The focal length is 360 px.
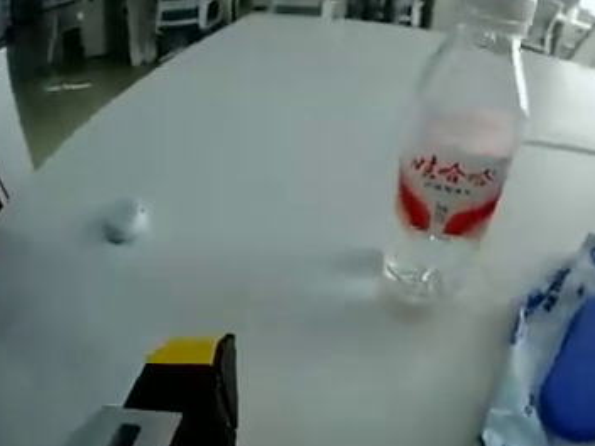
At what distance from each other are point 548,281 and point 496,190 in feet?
0.400

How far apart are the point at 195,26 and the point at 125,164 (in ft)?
8.850

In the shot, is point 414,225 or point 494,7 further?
point 414,225

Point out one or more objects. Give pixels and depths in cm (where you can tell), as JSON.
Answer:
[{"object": "small white ball", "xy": [125, 220], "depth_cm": 24.9}, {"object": "white table", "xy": [234, 157], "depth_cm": 32.8}, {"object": "clear water bottle", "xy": [453, 157]}]

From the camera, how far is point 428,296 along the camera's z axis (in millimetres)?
194

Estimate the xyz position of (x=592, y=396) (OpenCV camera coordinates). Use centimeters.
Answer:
(14.4, 10.2, 12.7)

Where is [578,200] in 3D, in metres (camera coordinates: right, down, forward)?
(0.265, -0.017, 0.265)

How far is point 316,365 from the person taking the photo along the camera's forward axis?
0.180 meters

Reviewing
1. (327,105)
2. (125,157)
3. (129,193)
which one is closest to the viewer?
(129,193)

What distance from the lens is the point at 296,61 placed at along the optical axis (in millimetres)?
544

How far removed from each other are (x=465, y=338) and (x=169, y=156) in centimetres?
29.9

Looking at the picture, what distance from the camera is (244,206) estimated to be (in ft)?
0.909

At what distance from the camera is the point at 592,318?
163 millimetres

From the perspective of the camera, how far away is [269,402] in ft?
0.544

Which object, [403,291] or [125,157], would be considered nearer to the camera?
[403,291]

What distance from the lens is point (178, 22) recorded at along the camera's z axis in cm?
247.6

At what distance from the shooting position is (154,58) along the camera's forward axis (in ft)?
9.439

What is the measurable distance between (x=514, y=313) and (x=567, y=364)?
50 mm
